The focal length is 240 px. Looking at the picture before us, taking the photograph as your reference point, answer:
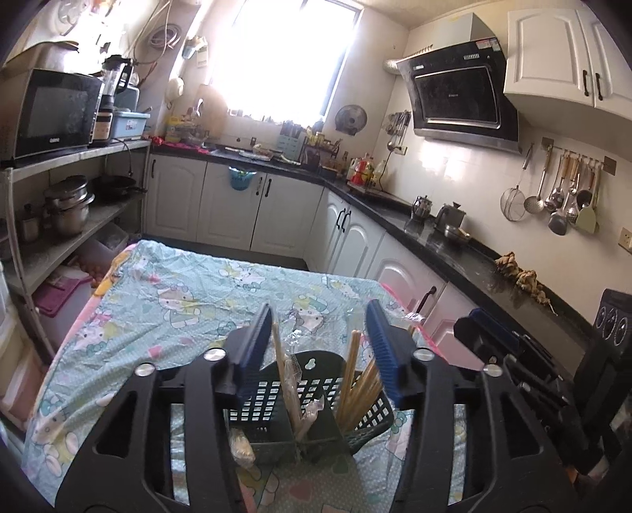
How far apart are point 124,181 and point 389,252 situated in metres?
1.595

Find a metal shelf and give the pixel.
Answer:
[84,234]

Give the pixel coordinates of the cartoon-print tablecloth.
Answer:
[190, 300]

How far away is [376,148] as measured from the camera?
2133 mm

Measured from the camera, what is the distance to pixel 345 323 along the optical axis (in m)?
0.538

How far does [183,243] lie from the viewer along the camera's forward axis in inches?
61.74

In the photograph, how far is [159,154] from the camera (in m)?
1.273

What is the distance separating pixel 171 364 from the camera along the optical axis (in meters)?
0.300

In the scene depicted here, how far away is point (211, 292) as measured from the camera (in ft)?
1.617

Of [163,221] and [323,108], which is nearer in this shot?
[163,221]

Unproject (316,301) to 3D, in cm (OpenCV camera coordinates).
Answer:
(0.4, 12.2, 58.7)

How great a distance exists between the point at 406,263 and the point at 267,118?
1771 mm

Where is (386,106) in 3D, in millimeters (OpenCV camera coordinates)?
(702, -1437, 2026)

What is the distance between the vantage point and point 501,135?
84.5cm

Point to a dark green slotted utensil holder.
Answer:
(300, 395)

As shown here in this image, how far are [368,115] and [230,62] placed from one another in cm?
139.7

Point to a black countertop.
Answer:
[454, 245]

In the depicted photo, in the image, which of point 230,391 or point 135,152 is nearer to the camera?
point 230,391

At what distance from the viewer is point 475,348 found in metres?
0.130

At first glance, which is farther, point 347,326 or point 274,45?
point 274,45

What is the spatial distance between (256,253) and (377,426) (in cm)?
167.7
